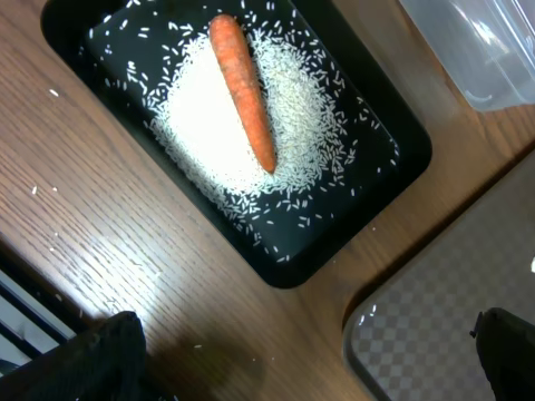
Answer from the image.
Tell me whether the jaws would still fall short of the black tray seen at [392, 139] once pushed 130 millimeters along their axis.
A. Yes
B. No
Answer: A
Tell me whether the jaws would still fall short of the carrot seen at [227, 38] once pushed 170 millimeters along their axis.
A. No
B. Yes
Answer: B
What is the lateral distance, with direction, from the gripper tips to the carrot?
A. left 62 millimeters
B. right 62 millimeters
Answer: A
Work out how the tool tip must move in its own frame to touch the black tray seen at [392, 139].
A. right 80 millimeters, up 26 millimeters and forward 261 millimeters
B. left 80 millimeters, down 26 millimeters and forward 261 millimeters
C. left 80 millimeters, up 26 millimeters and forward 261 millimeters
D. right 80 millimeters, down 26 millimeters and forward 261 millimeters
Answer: D
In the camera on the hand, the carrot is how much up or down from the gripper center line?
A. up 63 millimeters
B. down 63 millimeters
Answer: A
